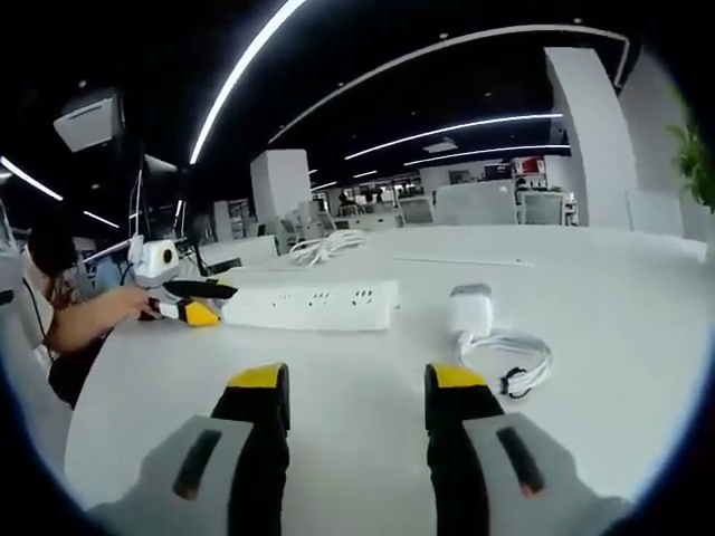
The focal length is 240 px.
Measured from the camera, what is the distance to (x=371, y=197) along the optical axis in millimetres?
4960

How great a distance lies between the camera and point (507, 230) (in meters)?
0.64

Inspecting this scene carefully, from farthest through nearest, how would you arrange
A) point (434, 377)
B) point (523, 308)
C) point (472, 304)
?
point (523, 308), point (472, 304), point (434, 377)

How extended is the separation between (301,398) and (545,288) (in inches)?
11.01

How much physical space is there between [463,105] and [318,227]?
3.32 m

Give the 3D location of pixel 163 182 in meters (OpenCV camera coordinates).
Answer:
(-1.646, -0.722, 1.417)

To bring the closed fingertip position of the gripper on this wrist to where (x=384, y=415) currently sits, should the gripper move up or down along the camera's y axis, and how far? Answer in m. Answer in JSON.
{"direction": "down", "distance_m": 0.028}

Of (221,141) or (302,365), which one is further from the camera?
(221,141)

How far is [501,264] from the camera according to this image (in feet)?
1.10

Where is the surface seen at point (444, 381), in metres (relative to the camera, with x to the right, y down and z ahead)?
(0.037, 0.049, 0.088)

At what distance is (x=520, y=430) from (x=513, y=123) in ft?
16.93

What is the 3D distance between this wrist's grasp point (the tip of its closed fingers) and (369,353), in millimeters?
53

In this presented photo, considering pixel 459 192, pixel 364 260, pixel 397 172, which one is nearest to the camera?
pixel 364 260

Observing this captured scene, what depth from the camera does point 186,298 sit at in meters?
0.28

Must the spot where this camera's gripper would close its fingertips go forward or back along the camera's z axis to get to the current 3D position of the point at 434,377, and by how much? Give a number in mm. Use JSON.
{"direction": "back", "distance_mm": 36}

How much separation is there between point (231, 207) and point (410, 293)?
239.49 inches

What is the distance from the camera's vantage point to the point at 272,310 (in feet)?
0.78

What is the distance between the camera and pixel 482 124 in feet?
11.22

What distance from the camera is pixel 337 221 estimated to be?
3593 millimetres

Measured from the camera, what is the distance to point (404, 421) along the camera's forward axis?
106mm

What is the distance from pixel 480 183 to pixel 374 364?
3.962ft

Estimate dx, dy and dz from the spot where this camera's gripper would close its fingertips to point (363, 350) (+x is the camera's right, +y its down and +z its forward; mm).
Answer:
(-6, 12, 56)

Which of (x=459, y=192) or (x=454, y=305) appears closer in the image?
(x=454, y=305)

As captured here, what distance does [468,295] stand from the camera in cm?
16.0

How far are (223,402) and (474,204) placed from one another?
4.217 feet

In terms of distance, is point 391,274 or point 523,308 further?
point 391,274

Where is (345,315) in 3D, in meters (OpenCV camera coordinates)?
(-0.010, 0.044, 0.212)
